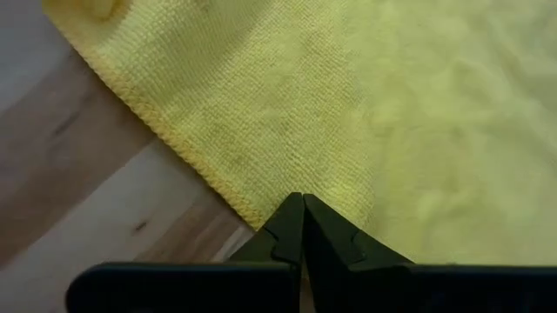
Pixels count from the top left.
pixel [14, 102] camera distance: 4 inches
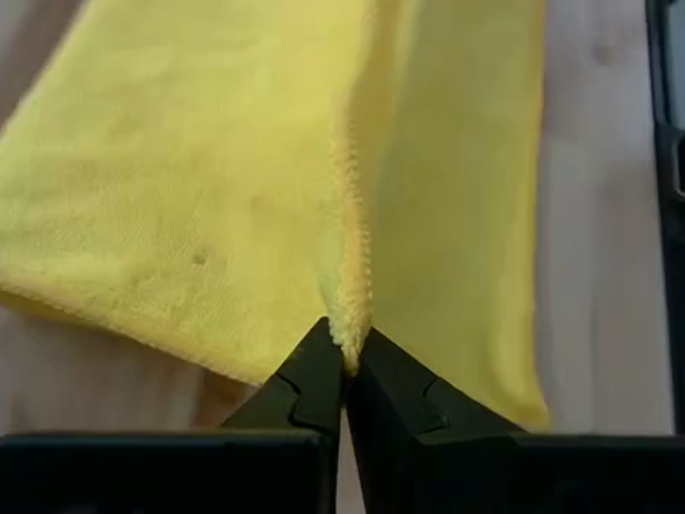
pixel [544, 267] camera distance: 10 inches
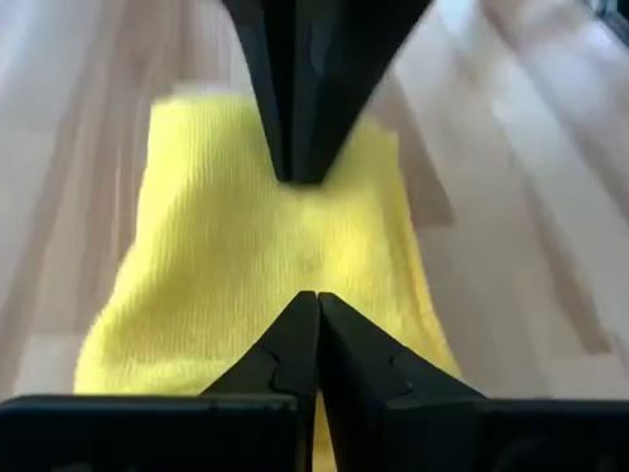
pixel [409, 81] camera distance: 11 inches
